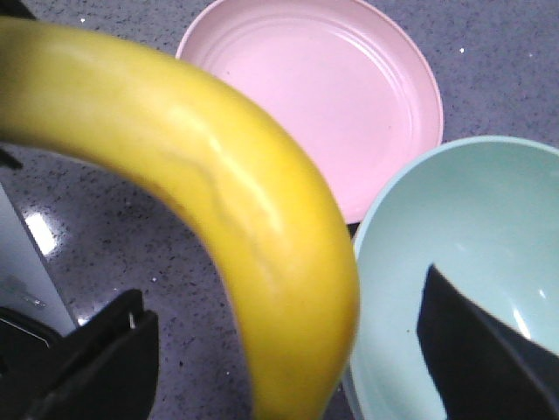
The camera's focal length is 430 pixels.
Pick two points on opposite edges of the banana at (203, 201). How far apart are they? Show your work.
Actual size ≈ 12.3 cm
Endpoints: (39, 21), (346, 358)
Apparent size = √((346 - 39)² + (358 - 21)²) = 456 px
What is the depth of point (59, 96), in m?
0.115
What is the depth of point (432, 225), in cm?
28.1
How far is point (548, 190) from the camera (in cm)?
25.7
